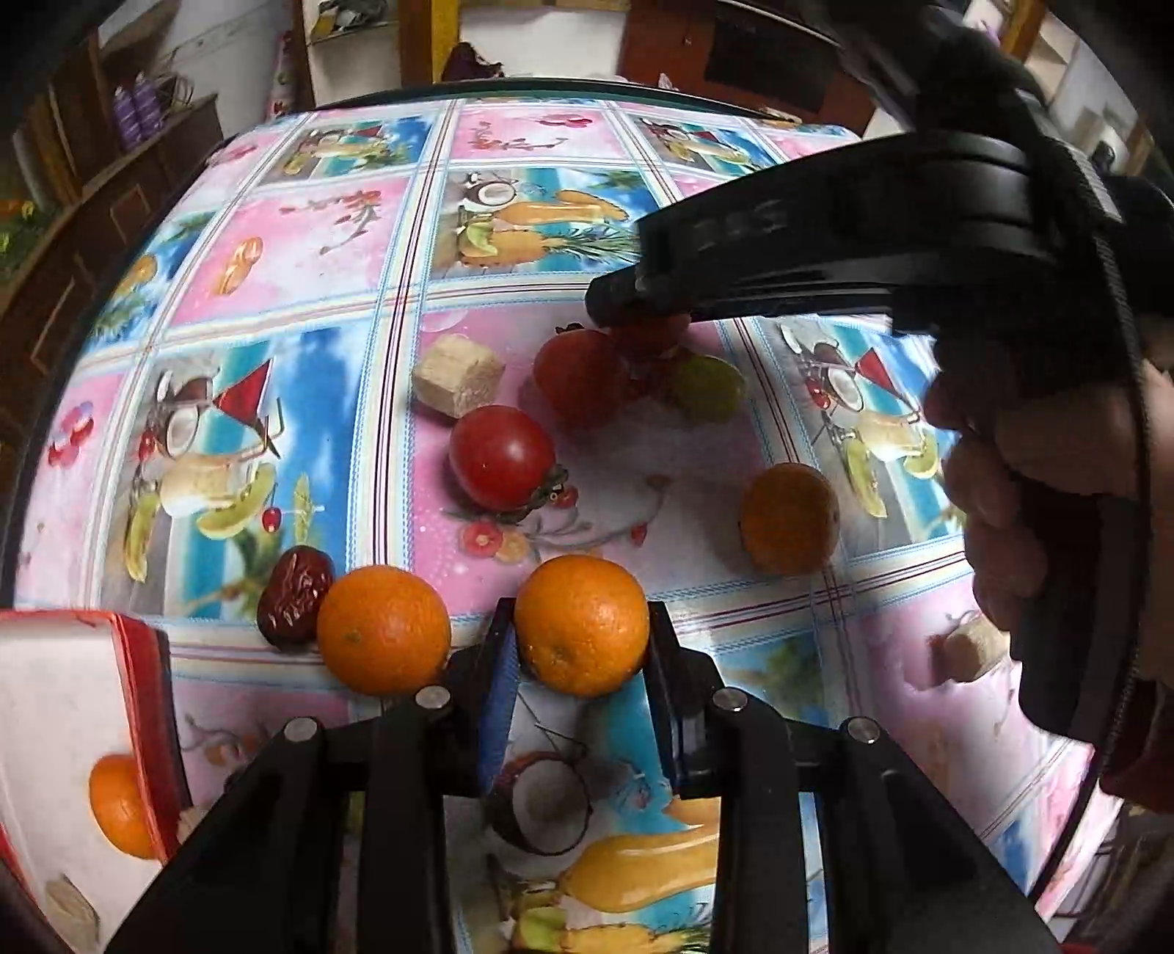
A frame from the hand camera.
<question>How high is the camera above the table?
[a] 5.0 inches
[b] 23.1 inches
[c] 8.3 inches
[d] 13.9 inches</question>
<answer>a</answer>
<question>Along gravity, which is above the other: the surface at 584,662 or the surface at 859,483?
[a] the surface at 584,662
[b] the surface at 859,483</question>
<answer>a</answer>
